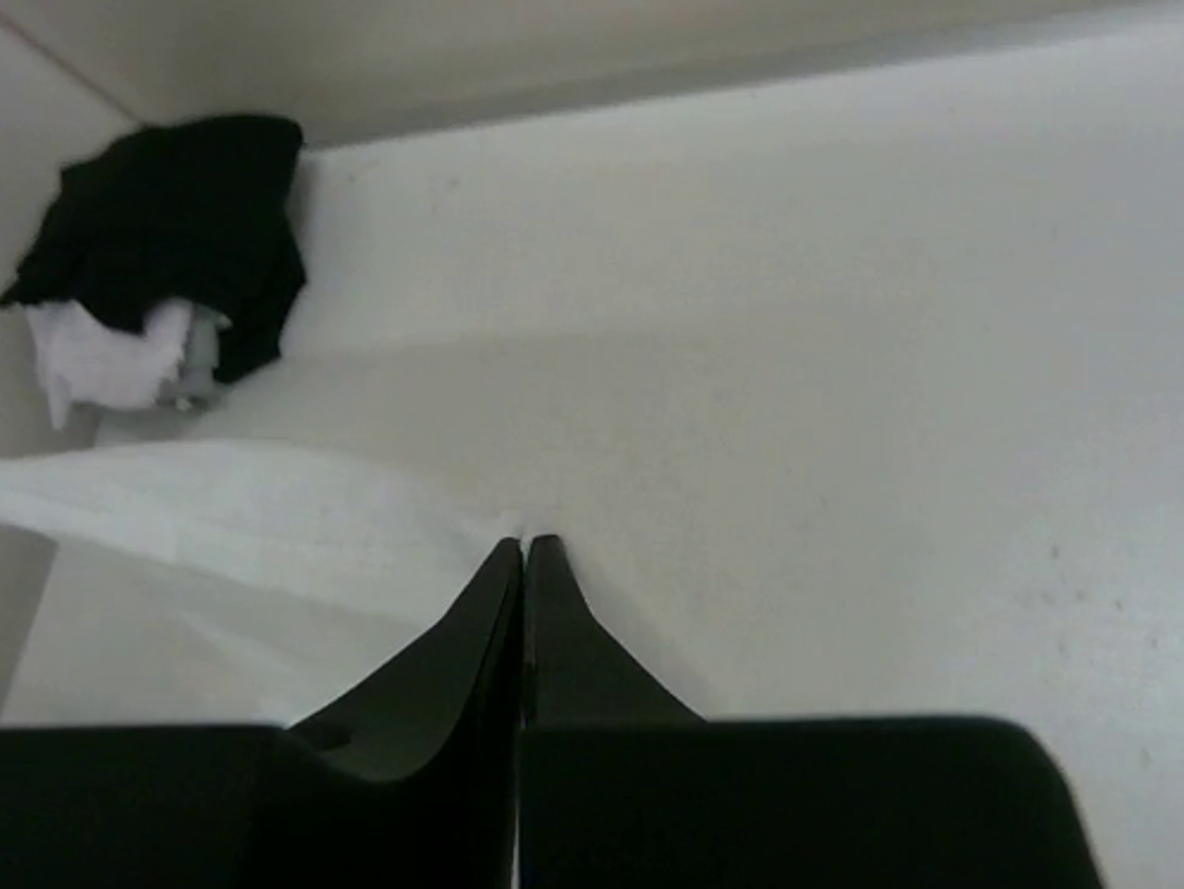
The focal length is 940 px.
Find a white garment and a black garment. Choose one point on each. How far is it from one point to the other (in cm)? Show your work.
White garment: pixel (105, 367), depth ≈ 64.4 cm
Black garment: pixel (172, 212), depth ≈ 63.6 cm
Gap in the image plane ≈ 11.6 cm
Depth gap = 64.4 - 63.6 = 0.8 cm
Total distance = √(gap in the image plane² + depth gap²) = √(11.6² + 0.8²) = 11.6 cm
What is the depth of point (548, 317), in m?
0.574
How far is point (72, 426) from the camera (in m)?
0.765
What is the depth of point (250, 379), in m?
0.685
